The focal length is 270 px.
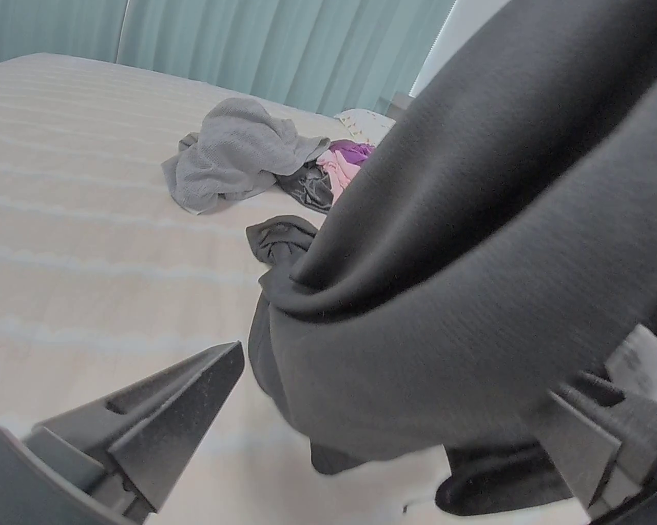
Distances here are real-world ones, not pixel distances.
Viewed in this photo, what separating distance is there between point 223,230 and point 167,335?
153mm

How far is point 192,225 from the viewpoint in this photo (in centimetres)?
30.5

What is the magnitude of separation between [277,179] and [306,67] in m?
1.209

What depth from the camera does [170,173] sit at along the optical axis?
1.058ft

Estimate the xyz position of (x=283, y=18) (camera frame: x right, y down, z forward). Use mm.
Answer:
(-280, -1234, 1020)

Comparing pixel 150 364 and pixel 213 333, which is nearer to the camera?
pixel 150 364

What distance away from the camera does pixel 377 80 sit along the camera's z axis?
53.55 inches

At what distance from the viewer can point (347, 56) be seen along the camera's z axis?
1224 mm

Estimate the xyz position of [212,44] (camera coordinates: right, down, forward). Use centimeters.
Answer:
(-64.9, -108.9, 105.5)

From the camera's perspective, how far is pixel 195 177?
30.1 centimetres

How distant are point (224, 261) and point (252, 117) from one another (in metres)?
0.229

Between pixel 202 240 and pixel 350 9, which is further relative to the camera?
pixel 350 9

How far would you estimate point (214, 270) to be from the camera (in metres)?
0.270

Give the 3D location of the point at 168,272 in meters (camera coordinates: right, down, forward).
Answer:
(-0.156, 0.014, 0.246)

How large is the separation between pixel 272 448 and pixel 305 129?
0.826 meters

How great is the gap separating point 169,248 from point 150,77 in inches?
37.83

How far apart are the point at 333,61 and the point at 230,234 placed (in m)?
1.415

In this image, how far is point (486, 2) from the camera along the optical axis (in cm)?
77.3

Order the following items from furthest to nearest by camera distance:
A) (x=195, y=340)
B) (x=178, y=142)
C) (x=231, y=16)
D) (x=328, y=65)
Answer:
(x=328, y=65), (x=231, y=16), (x=178, y=142), (x=195, y=340)

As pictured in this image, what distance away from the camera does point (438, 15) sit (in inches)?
42.04

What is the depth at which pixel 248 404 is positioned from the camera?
0.188 metres

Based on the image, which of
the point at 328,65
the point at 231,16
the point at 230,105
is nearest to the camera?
the point at 230,105

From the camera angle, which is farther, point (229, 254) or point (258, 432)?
point (229, 254)
